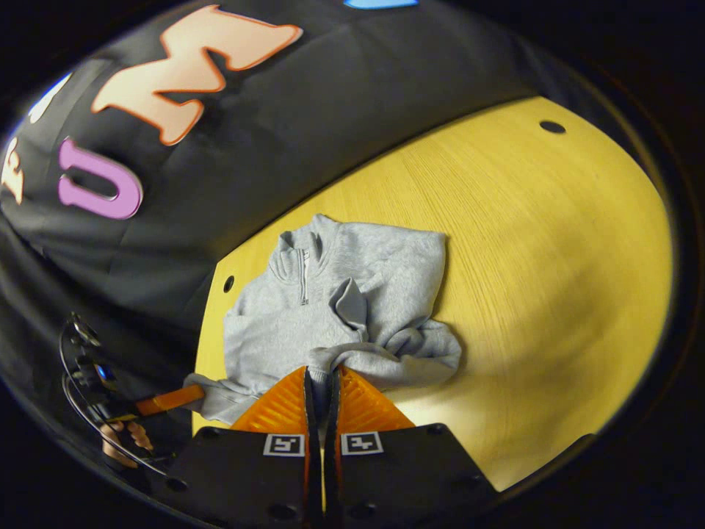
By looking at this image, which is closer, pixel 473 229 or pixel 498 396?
pixel 498 396

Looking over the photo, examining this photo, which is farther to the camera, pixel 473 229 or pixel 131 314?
pixel 131 314

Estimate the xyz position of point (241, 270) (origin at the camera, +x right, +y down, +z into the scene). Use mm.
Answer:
(-292, 18, 571)

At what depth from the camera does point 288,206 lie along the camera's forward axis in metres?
0.552

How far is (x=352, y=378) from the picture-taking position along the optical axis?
0.404 ft

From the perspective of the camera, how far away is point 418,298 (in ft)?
0.743

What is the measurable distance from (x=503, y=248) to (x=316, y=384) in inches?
10.03

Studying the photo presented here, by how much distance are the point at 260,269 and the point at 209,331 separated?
260 millimetres

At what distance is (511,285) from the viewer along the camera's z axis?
21.5 cm

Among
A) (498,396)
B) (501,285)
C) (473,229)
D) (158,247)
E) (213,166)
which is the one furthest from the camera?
(158,247)

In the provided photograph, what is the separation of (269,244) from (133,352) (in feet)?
2.950

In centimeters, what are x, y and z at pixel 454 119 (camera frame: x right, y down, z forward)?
(23.1, -34.7, 37.4)

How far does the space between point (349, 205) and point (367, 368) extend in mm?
368

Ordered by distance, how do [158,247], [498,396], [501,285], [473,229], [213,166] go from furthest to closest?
[158,247] → [213,166] → [473,229] → [501,285] → [498,396]

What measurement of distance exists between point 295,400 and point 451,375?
6.41 inches

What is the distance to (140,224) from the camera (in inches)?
17.86

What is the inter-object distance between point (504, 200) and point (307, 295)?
34.0cm

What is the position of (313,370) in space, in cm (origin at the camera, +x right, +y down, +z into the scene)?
(-2.2, 7.2, 12.7)

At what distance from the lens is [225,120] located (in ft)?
1.065

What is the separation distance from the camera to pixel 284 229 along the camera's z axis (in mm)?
538

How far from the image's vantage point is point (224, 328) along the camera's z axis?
0.436 meters

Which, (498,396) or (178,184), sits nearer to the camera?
(498,396)

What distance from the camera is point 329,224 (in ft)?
1.380
